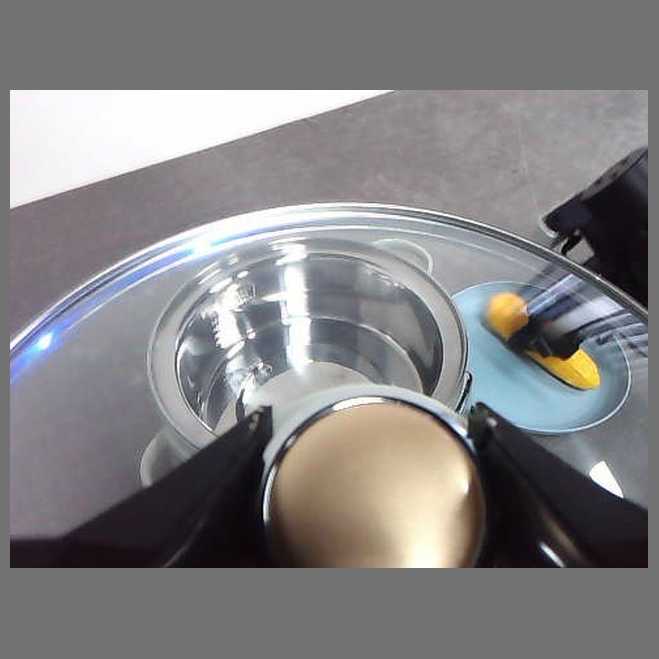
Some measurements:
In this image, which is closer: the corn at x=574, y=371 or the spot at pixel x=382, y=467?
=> The spot at pixel x=382, y=467
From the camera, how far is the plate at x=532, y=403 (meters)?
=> About 0.561 m
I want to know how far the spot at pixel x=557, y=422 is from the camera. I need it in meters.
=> About 0.545 m
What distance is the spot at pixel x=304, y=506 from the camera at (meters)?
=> About 0.100 m
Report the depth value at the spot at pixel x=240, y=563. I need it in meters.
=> About 0.109 m
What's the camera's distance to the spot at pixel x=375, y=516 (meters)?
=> About 0.097 m
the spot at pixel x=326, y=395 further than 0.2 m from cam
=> No
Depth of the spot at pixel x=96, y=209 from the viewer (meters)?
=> About 0.785 m
